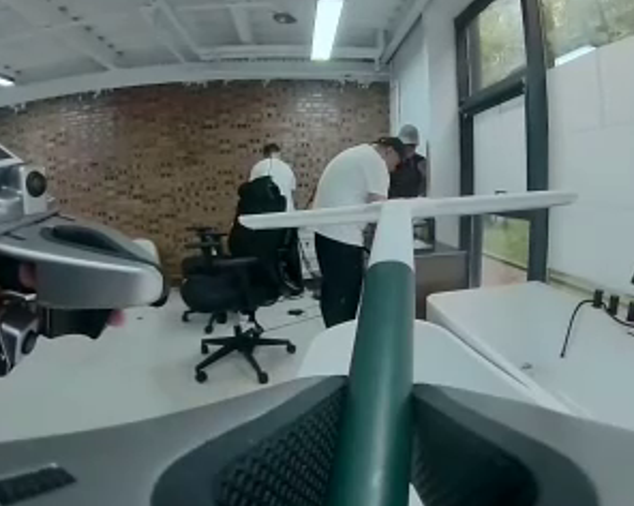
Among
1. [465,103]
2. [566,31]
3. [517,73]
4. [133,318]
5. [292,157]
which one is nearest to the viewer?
[566,31]

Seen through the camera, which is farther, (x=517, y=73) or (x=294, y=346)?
(x=294, y=346)

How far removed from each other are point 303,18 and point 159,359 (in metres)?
3.31

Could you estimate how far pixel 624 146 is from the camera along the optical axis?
3.210 feet

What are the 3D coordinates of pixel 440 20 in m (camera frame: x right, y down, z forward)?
(0.976, -1.976, 2.189)

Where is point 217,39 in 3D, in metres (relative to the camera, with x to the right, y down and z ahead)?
(-1.205, -2.343, 3.202)

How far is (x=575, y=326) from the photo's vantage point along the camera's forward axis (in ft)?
3.86

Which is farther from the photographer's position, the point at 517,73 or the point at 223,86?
the point at 223,86

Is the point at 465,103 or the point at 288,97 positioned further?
the point at 288,97

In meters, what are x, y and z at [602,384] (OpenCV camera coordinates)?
(1.074, 0.551, 0.916)

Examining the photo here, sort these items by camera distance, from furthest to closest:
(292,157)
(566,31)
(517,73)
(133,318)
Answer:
(292,157)
(133,318)
(517,73)
(566,31)

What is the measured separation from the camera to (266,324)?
2.83m

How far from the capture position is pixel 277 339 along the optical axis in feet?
7.65

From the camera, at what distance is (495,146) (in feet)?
6.51

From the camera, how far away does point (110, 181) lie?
3.97 meters

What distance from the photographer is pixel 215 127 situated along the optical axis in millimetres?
3823

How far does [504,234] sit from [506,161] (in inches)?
20.62

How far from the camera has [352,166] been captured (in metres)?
1.74

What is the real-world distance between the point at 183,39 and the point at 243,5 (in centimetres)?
119.1

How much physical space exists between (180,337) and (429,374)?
212.9 centimetres

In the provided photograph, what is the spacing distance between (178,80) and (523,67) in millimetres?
3782

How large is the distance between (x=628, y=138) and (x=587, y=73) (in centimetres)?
42.6

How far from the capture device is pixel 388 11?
103.04 inches
